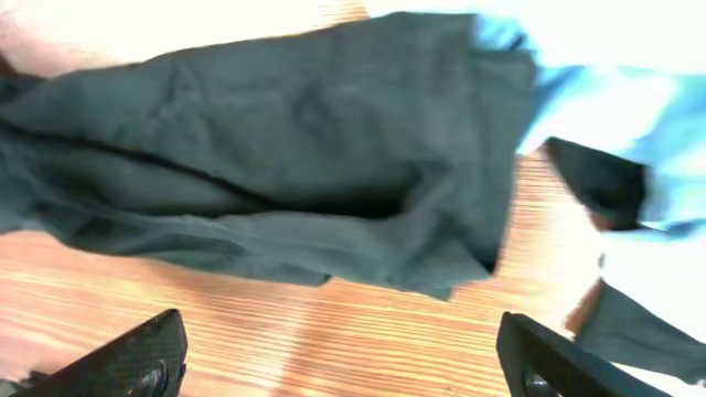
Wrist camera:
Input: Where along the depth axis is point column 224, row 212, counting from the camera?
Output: Roughly 0.224 metres from the viewpoint.
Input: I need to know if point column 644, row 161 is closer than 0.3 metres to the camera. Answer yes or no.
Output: yes
